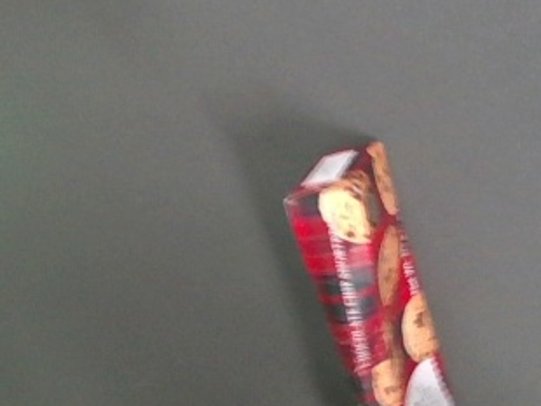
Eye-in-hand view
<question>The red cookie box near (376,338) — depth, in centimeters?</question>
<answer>I'd estimate 36.9 centimeters.</answer>
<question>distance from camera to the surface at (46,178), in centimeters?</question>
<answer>The camera is 49.4 centimeters from the surface at (46,178).</answer>
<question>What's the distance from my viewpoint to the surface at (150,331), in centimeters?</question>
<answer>It's 51.3 centimeters away.</answer>
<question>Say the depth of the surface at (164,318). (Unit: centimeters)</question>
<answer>50.6 centimeters from the camera.</answer>
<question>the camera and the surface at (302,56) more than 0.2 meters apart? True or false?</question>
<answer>true</answer>
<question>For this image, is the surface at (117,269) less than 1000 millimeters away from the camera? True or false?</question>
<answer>true</answer>
